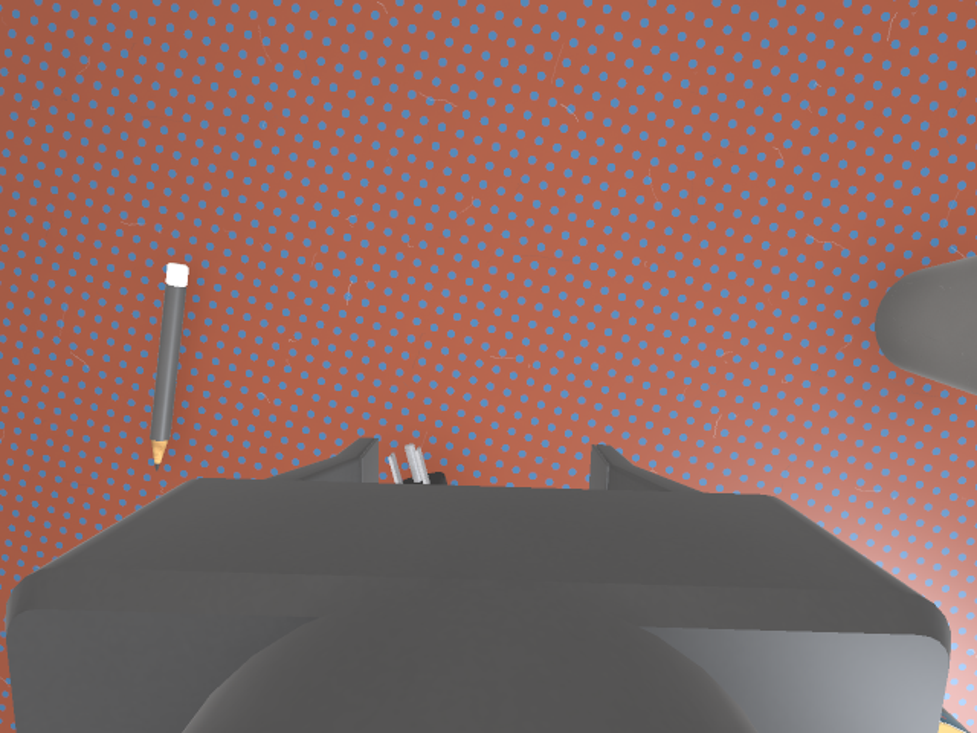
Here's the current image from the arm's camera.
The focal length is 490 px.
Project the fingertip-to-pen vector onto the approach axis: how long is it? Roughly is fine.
approx. 10 centimetres
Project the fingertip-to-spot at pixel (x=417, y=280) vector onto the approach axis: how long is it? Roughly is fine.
approx. 10 centimetres
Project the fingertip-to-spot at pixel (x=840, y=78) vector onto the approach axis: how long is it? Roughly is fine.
approx. 10 centimetres
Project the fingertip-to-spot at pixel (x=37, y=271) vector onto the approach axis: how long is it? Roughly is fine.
approx. 11 centimetres
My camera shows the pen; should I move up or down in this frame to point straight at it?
up
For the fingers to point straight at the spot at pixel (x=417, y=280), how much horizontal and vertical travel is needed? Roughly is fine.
3 centimetres to the left, then 6 centimetres up
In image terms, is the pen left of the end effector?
yep
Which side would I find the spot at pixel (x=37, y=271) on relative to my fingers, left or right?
left
